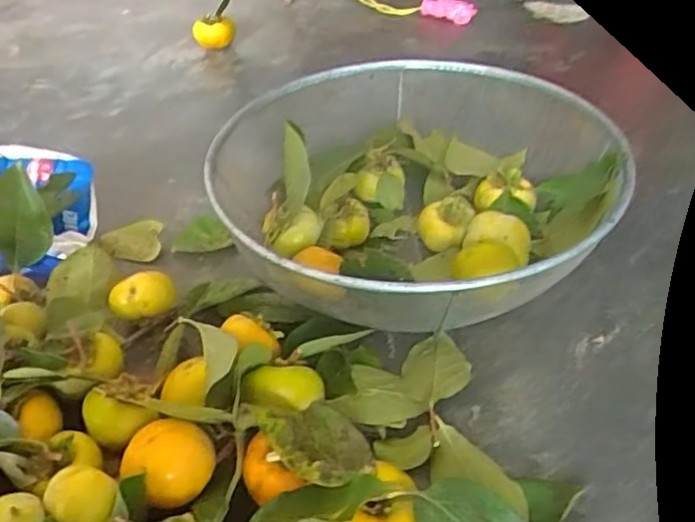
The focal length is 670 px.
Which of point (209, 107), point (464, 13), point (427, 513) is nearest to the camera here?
point (427, 513)

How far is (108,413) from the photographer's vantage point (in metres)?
0.552

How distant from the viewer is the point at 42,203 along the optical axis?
27.94 inches

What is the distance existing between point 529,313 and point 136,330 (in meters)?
0.403

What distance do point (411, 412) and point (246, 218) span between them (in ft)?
1.055

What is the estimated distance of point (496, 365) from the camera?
0.649 m

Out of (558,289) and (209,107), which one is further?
(209,107)

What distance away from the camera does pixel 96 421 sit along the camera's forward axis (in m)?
0.551

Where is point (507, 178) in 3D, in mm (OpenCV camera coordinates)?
(190, -98, 796)

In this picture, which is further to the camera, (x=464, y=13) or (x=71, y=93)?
(x=464, y=13)

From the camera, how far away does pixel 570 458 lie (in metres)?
0.564

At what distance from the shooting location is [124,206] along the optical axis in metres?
0.953

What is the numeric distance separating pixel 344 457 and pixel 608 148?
1.509ft

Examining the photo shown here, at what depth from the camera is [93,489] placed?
47.8cm

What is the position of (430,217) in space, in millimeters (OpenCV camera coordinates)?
(95, -50, 767)

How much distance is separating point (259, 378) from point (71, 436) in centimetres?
15.9

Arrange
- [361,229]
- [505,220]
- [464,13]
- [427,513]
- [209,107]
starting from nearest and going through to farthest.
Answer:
[427,513], [505,220], [361,229], [209,107], [464,13]

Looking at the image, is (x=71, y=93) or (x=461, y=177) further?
(x=71, y=93)

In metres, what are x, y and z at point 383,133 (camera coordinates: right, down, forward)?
(0.046, -0.160, 0.847)

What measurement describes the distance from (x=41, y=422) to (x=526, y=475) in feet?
1.335

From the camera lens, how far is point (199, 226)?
829mm

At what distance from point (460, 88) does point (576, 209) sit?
0.267m

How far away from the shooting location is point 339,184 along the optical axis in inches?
29.84
